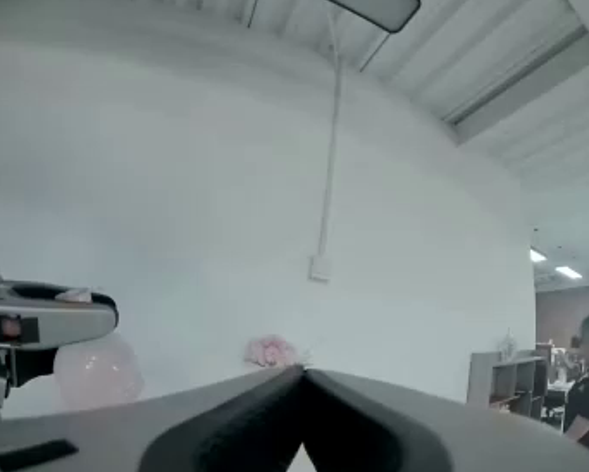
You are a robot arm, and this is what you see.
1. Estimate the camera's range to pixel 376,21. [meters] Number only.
0.838
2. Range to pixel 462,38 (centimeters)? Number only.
110.4
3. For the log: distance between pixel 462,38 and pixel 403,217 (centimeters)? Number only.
111.3
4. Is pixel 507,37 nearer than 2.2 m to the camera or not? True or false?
true
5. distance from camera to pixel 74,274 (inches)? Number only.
28.2
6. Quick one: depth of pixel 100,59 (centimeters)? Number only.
91.0
